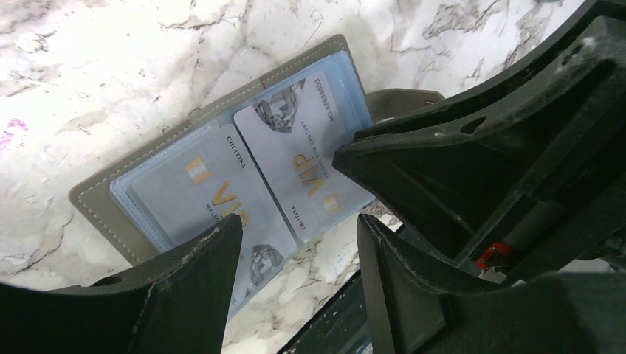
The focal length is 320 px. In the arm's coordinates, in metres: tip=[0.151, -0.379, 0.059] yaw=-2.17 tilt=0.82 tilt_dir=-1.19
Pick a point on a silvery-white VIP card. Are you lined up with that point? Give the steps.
Silvery-white VIP card: at (290, 125)
Spot straight below the gripper: (269, 202)
Gap right in the picture ≈ 0.012 m
Gap up in the picture ≈ 0.042 m
Picture right, in the arm's axes = (cos(yaw), sin(yaw)) = (cos(-2.17), sin(-2.17)) = (-0.564, -0.826)
Picture up, in the arm's axes = (-sin(yaw), cos(yaw)) = (0.826, -0.564)
Move = gap right × picture right + gap up × picture up = 0.012 × (-0.564, -0.826) + 0.042 × (0.826, -0.564) = (0.028, -0.034) m
Goal = tip + move = (0.151, -0.379) + (0.028, -0.034) = (0.179, -0.413) m
Length of the move = √(0.028² + (-0.034)²) = 0.044 m
Lined up (within 0.02 m)? 0.044 ≥ 0.02, so no
